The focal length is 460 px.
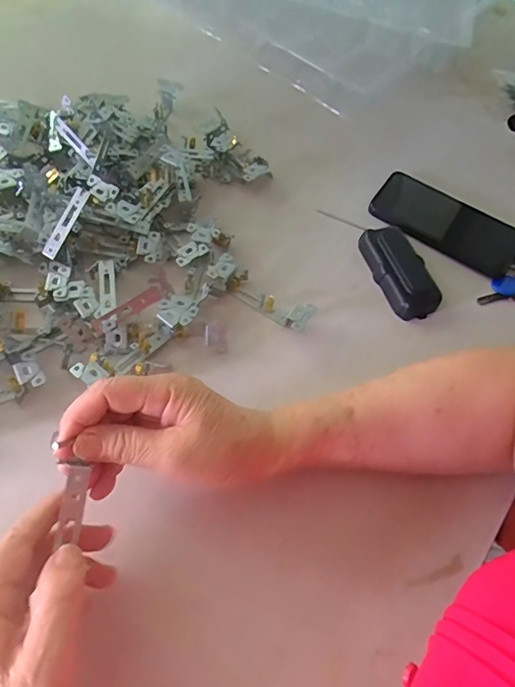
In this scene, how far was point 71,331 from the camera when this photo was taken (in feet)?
1.309

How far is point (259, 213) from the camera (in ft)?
1.662

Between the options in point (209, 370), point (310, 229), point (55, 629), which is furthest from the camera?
point (310, 229)

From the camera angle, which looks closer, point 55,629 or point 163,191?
point 55,629

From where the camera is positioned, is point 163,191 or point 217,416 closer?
point 217,416

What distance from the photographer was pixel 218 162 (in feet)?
1.771

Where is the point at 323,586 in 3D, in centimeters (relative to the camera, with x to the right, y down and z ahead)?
(4.9, 17.9, 34.0)

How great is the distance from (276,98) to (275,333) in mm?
306

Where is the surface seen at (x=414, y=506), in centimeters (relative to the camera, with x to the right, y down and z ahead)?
(12.4, 12.9, 36.5)

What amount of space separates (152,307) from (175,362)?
53mm

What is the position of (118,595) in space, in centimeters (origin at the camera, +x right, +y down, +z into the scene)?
(-9.5, 17.2, 31.4)

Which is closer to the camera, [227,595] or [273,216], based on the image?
[227,595]

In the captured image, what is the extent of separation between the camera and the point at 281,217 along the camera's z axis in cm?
51.3

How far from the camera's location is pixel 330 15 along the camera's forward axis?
19.64 inches

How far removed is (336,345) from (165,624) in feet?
0.874

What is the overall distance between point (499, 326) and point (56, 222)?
1.465 feet

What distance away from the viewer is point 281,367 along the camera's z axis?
416 mm

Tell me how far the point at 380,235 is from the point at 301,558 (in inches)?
13.02

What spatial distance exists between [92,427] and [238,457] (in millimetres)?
95

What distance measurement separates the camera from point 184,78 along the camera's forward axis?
0.620m

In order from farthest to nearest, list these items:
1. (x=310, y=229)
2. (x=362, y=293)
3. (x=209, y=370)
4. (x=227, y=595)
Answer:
1. (x=310, y=229)
2. (x=362, y=293)
3. (x=209, y=370)
4. (x=227, y=595)

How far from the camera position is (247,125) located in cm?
62.5

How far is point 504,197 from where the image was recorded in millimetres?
612
